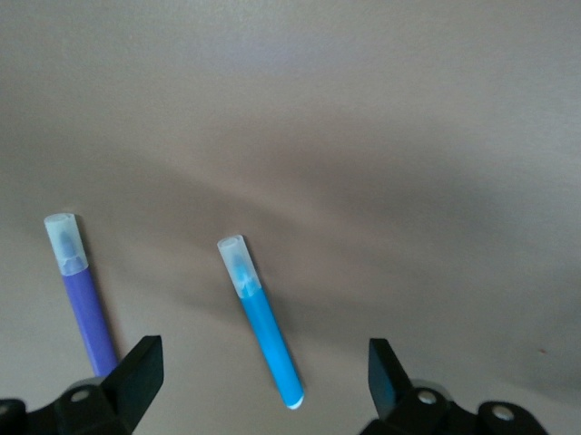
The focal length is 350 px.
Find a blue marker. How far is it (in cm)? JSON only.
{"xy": [232, 246], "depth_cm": 20.1}
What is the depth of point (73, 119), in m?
0.18
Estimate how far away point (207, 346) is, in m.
0.24
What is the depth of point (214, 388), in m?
0.26
